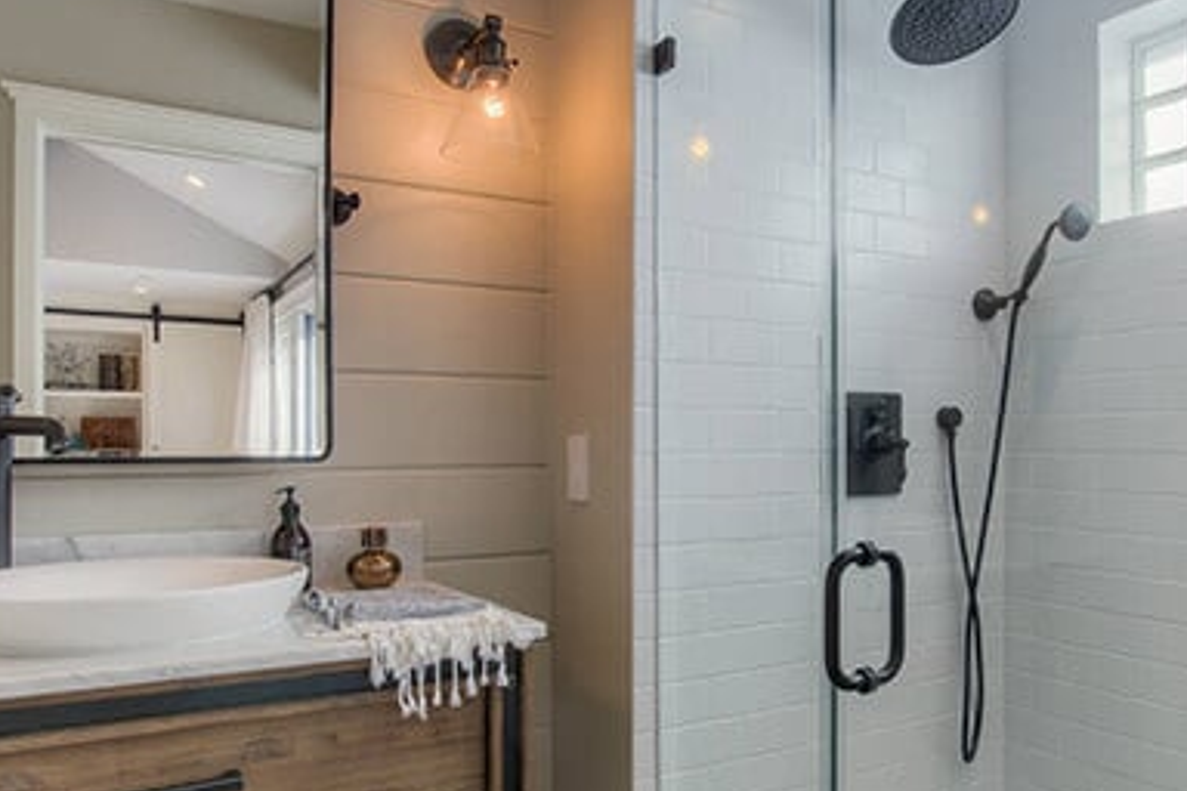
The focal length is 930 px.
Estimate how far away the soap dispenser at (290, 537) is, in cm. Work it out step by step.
Endpoints: (288, 486), (308, 589)
Real size ≈ 19.2 cm
Size in pixels = sqrt((308 - 288)^2 + (589 - 486)^2) = 105 px
Depth = focal length * real size / size in pixels = 930 * 19.2 / 105 = 170.1 cm
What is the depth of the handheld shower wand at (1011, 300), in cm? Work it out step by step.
Endpoints: (977, 321), (1090, 213)
Real size ≈ 32.2 cm
Size in pixels = sqrt((1090 - 977)^2 + (321 - 213)^2) = 156 px
Depth = focal length * real size / size in pixels = 930 * 32.2 / 156 = 192.0 cm
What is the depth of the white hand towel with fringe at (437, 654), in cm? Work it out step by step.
Endpoints: (367, 665), (543, 636)
Real size ≈ 25.3 cm
Size in pixels = sqrt((543 - 367)^2 + (665 - 636)^2) = 178 px
Depth = focal length * real size / size in pixels = 930 * 25.3 / 178 = 132.2 cm
